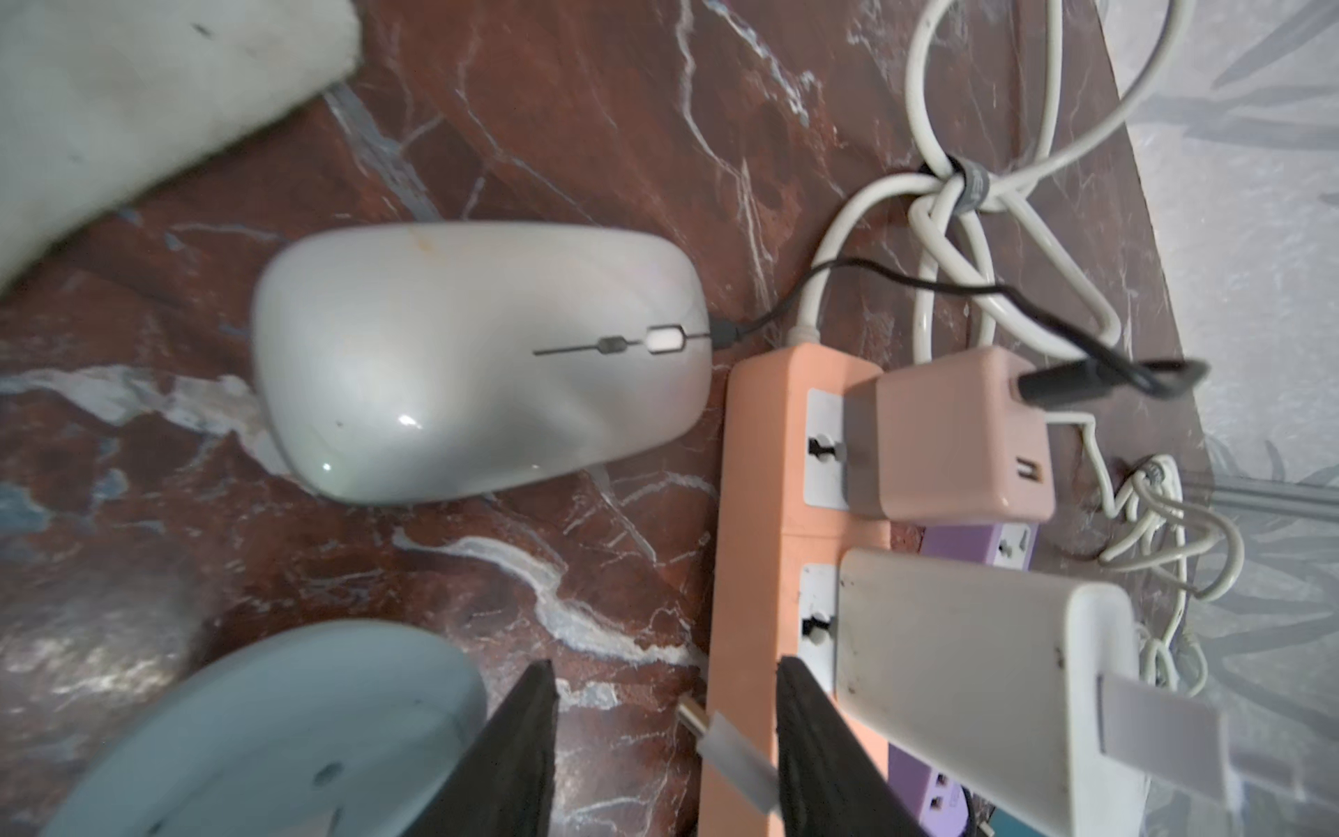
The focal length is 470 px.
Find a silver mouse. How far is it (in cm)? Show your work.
Location: (470, 370)
Edges: (253, 373), (711, 343)
Size in pixels = sqrt((711 - 253)**2 + (373 - 343)**2) = 459 px
True size ~ 10.3 cm
Distance from the camera = focal length * true size / size in pixels = 470 * 10.3 / 459 = 10.5 cm
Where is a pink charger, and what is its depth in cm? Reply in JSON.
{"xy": [949, 435], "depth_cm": 12.0}
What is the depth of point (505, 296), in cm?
10.3
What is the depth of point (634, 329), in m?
0.120
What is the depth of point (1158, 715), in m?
0.084
